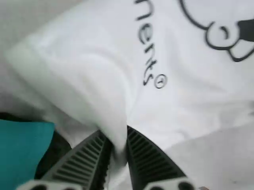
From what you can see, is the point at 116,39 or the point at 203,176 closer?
the point at 116,39

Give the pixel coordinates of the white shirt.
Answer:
[99,91]

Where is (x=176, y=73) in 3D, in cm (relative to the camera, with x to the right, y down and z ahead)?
(4.7, -2.1, 17.3)

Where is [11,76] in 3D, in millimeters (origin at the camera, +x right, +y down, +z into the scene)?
(-96, -16, 149)

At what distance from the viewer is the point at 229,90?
0.605 feet

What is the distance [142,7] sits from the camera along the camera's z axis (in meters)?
0.14

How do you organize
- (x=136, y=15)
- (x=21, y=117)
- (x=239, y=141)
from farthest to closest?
(x=239, y=141) > (x=21, y=117) > (x=136, y=15)

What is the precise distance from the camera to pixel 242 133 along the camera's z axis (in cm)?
19.6

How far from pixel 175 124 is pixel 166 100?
0.113 feet

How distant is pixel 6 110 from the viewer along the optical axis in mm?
167

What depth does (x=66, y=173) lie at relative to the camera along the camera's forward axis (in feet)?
0.31

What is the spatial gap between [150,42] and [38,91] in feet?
0.36

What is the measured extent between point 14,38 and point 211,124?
20.7cm

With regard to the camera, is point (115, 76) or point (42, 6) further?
point (115, 76)

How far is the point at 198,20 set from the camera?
0.15m

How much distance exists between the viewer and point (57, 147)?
0.17 metres

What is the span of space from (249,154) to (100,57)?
8.19 inches

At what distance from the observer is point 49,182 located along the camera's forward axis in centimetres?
8.4
